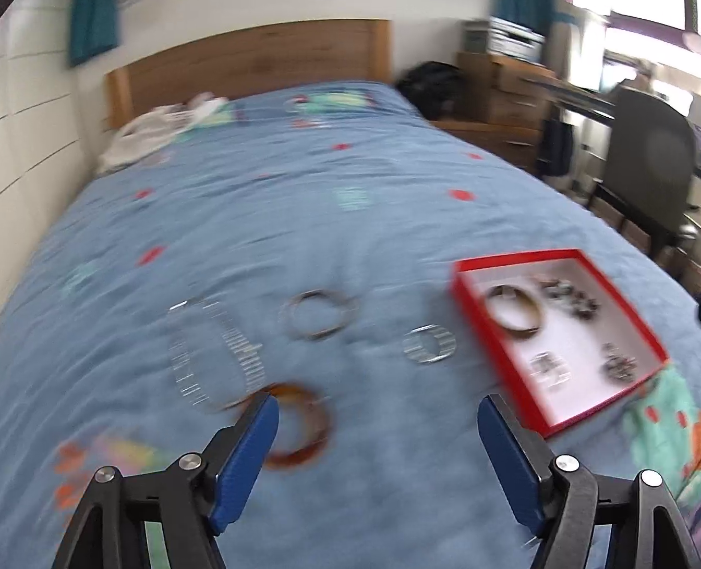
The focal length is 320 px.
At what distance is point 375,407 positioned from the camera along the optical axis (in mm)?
250

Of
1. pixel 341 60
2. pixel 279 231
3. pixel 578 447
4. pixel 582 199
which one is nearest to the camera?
pixel 578 447

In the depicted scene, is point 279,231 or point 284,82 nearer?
point 279,231

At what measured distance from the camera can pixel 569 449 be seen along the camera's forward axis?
7.84 inches

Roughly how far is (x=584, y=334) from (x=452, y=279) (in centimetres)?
17.3

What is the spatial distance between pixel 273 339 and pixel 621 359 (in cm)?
37.9

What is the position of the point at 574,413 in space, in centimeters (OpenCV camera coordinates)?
(20.5, 11.6, 22.5)

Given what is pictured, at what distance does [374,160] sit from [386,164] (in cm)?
3.5

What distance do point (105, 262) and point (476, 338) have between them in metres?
0.591

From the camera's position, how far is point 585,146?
1.426m

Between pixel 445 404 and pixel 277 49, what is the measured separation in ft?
5.727

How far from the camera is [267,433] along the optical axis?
0.321ft

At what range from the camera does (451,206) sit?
1.697ft

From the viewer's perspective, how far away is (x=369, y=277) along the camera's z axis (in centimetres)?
36.8

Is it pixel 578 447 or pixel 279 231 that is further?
pixel 279 231

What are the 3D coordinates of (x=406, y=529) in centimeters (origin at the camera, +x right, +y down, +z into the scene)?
(3.5, 17.0, 17.3)

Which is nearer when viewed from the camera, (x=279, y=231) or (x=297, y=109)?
(x=279, y=231)

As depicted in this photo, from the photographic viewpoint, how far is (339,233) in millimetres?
449

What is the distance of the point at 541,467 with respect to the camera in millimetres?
62

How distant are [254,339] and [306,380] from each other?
74mm

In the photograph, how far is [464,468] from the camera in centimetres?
20.3

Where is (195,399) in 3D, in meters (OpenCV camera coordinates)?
(-0.145, 0.102, 0.258)

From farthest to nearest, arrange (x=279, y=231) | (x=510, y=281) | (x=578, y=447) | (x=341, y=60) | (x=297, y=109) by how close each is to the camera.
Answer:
(x=341, y=60), (x=297, y=109), (x=279, y=231), (x=510, y=281), (x=578, y=447)
